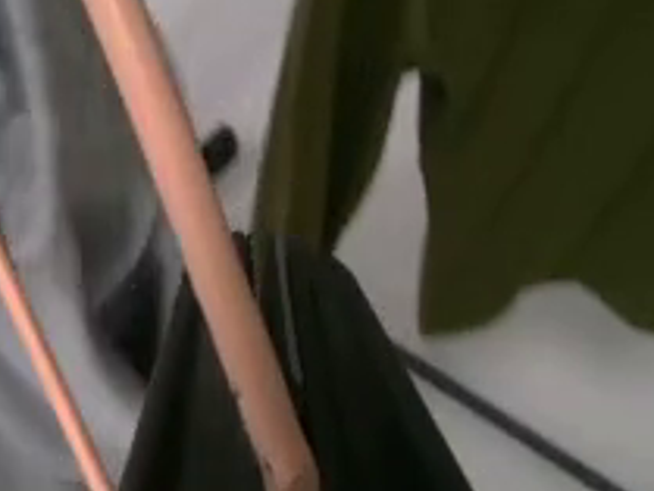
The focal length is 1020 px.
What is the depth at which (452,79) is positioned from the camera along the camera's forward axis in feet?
1.644

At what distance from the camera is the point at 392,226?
4.246ft

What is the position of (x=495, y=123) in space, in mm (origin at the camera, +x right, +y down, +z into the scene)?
(85, -63, 547)

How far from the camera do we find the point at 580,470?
114.9 cm

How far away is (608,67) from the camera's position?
525 millimetres

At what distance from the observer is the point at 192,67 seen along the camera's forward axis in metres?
1.380

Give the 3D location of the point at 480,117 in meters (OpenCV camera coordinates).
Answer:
(0.075, -0.065, 0.537)

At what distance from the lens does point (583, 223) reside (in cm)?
67.1

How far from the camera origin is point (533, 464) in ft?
3.779

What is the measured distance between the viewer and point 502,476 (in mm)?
1141

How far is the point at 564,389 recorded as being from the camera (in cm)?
120.1
